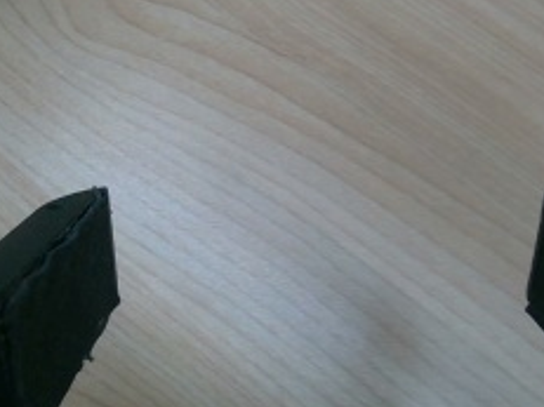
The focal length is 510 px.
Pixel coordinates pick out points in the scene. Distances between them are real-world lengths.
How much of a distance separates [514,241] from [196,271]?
9.8 centimetres

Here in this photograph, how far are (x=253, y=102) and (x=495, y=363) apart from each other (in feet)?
0.36

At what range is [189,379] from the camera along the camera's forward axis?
0.459ft

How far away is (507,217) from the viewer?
0.531 ft

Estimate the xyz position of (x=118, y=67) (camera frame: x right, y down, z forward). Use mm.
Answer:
(-52, -46, 172)

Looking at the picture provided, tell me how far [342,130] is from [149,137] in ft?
0.21

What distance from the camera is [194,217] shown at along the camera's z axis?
15.6 centimetres

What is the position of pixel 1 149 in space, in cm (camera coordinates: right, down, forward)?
(-8.5, -1.7, 15.9)

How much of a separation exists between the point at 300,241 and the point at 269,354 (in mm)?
34

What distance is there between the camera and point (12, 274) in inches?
2.60

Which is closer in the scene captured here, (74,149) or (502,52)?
(74,149)

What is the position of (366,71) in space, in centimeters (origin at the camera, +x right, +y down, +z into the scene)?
(3.3, -4.6, 17.7)

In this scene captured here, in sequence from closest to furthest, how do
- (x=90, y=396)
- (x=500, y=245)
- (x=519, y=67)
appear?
(x=90, y=396)
(x=500, y=245)
(x=519, y=67)

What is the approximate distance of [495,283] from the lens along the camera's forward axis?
6.07 inches

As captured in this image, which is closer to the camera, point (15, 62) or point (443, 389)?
point (443, 389)

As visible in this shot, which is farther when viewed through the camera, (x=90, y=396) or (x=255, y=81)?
(x=255, y=81)

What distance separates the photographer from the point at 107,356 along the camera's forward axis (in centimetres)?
14.1

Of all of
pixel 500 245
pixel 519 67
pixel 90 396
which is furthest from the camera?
pixel 519 67

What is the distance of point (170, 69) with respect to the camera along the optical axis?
6.81 inches

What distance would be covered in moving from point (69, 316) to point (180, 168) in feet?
0.29

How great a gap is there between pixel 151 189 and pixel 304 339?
0.211ft

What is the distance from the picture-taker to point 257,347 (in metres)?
0.14

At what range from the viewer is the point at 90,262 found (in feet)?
0.28
